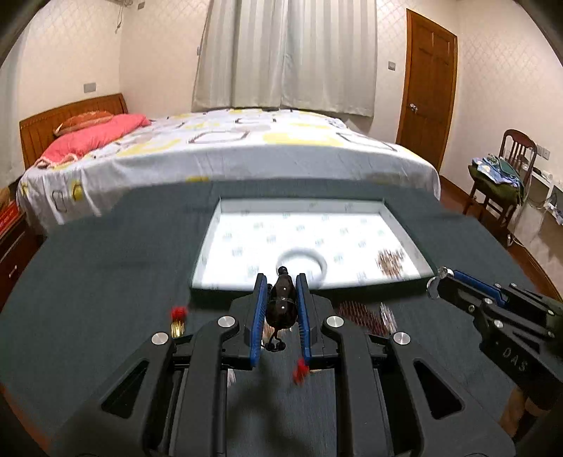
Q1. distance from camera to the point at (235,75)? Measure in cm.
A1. 149.2 cm

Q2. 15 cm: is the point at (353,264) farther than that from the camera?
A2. Yep

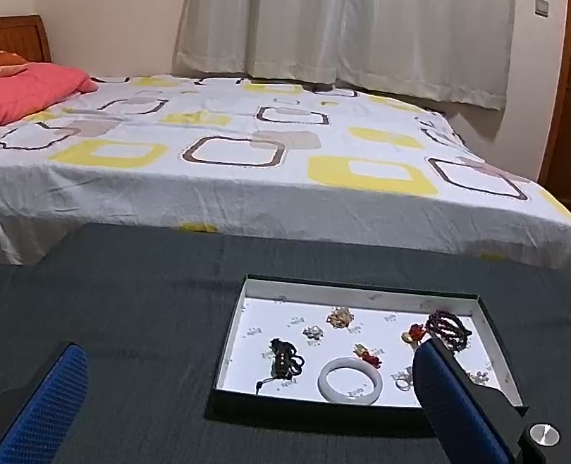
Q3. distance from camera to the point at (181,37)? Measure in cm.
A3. 198.8 cm

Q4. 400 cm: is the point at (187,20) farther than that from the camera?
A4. Nope

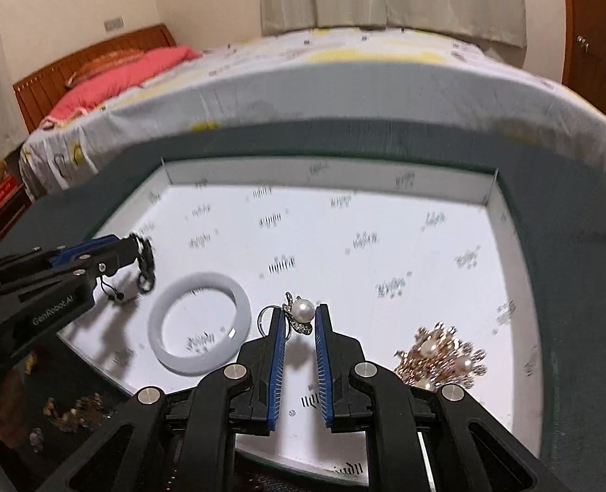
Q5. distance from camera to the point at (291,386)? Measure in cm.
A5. 13.0 cm

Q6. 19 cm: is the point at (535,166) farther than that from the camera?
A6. Yep

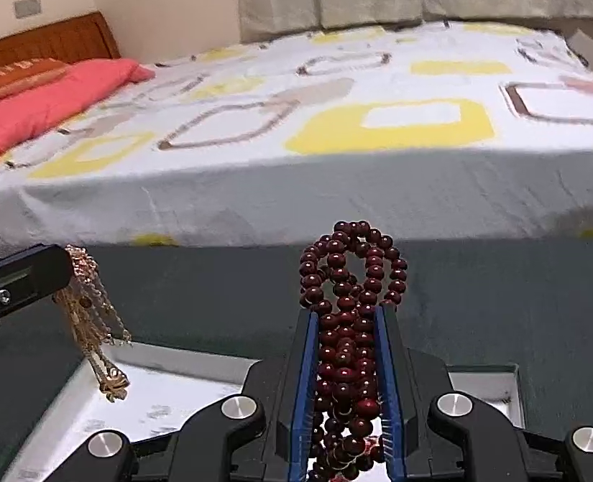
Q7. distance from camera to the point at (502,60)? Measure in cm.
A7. 84.4 cm

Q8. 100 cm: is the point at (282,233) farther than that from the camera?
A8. Nope

